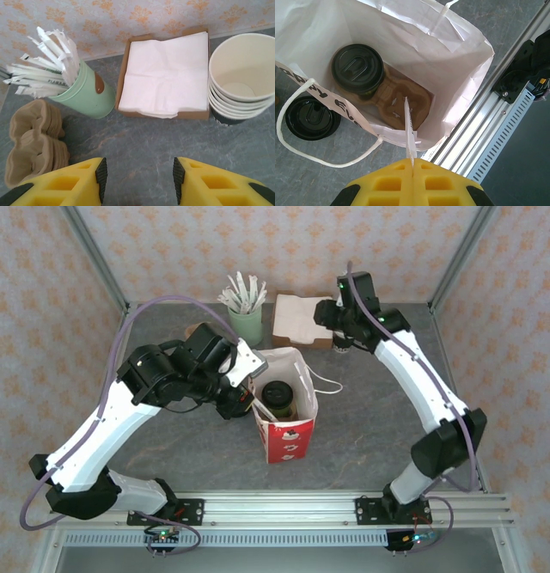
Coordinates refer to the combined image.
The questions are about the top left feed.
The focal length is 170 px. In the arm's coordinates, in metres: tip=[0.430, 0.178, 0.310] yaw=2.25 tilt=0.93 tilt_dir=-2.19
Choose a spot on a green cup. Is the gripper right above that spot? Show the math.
Green cup: pixel (88, 96)
Spot straight below the gripper: (189, 173)
Offset right in the picture: about -0.188 m
Offset up in the picture: about 0.157 m
Picture right, in the arm's axes = (cos(yaw), sin(yaw)) = (cos(2.25), sin(2.25)) = (-0.628, 0.778)
Picture up, in the arm's axes = (-sin(yaw), cos(yaw)) = (-0.778, -0.628)
Move = offset right * picture right + offset up * picture up = -0.188 * (-0.628, 0.778) + 0.157 * (-0.778, -0.628) = (-0.004, -0.245) m
New position = tip + move = (0.430, 0.178) + (-0.004, -0.245) = (0.426, -0.067) m
Distance to move = sqrt((-0.004)^2 + (-0.245)^2) = 0.245 m
Lined up (within 0.02 m)? 0.245 >= 0.02, so no
